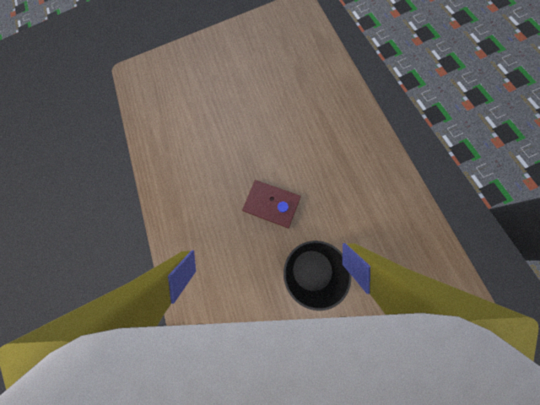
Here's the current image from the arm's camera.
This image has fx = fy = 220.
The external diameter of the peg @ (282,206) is 1.4cm.
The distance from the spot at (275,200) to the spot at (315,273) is 11.0cm.
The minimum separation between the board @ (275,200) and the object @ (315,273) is 3.3cm.
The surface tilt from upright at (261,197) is 90 deg.
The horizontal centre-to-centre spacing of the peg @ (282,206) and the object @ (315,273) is 9.1cm.
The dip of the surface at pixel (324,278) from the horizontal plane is 1 deg.
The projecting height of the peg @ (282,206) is 0.6cm.
